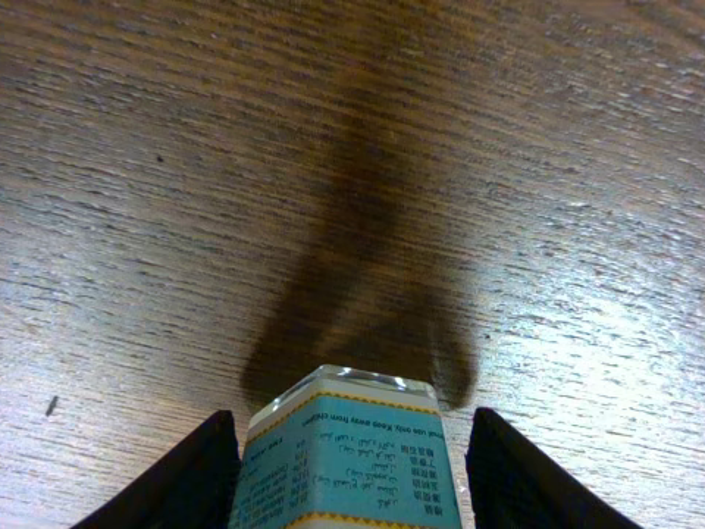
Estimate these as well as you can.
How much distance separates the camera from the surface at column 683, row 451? I'd estimate 4.4 in.
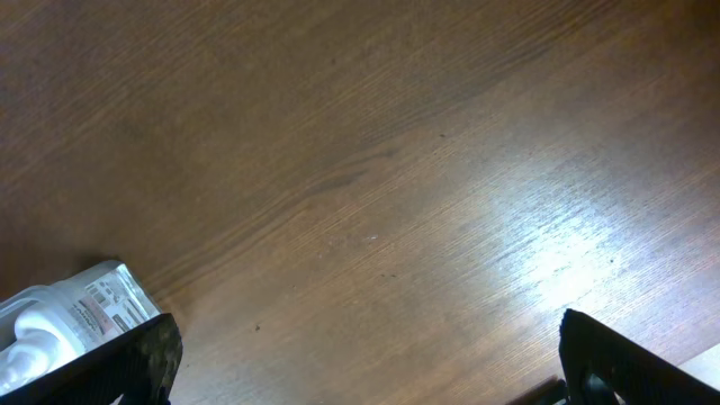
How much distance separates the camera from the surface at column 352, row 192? I'd estimate 13.9 in.
